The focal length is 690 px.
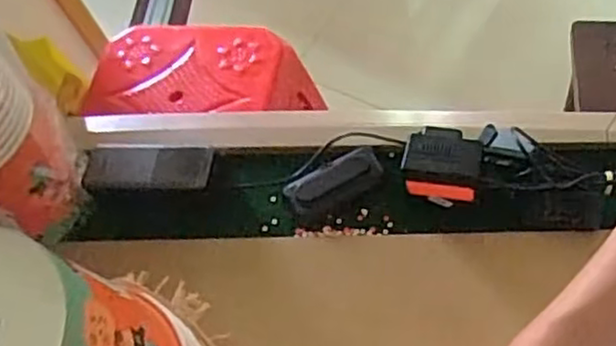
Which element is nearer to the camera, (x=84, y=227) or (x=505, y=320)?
(x=505, y=320)

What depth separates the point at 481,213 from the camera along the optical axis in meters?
0.657

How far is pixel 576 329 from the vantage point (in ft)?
1.233

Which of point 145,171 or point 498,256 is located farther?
point 145,171

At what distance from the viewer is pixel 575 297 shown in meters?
0.386

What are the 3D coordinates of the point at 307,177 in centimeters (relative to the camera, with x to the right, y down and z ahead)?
(0.3, 0.5, 73.1)

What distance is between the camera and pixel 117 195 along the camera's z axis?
0.749m

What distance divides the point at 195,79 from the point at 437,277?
574 millimetres

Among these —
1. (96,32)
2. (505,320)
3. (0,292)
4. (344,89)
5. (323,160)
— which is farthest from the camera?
(344,89)

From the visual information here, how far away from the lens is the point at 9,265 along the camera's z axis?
15.79 inches

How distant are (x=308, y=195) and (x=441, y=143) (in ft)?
0.508

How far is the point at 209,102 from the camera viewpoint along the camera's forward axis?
1.067 meters

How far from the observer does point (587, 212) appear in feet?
2.087

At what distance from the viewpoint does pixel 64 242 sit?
764mm

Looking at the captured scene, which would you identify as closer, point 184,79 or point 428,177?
point 428,177

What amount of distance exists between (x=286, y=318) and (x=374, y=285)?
88 mm

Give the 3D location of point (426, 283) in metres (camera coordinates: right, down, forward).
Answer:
(0.116, 0.108, 0.660)

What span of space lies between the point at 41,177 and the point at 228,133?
0.188 metres

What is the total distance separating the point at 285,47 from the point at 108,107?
11.03 inches

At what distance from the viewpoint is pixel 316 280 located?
676 millimetres

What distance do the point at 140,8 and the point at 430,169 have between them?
1882mm

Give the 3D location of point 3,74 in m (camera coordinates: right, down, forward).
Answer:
(-0.262, -0.088, 0.669)

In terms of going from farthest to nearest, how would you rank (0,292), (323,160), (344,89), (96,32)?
(344,89) > (96,32) > (323,160) > (0,292)
